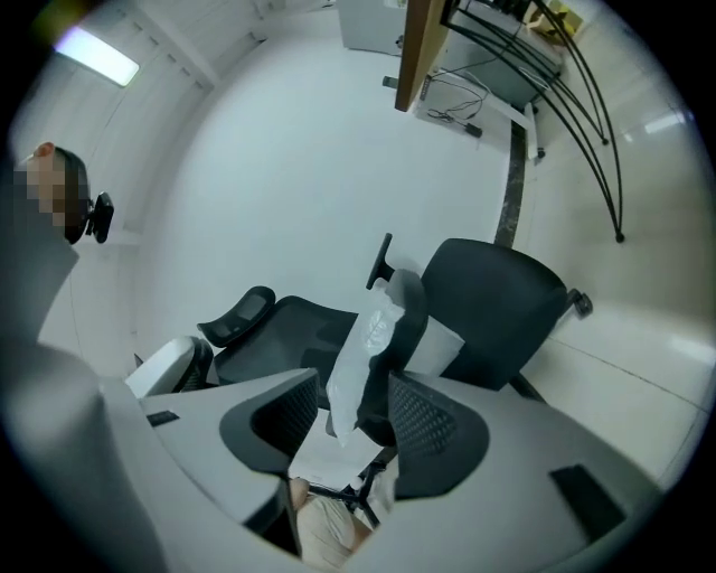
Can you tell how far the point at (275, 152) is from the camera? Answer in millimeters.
734

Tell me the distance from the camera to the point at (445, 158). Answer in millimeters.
677

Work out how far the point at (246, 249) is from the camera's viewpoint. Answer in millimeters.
799

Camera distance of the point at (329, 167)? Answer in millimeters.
728

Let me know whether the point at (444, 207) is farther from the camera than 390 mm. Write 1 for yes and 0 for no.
1

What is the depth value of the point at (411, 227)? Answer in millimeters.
728

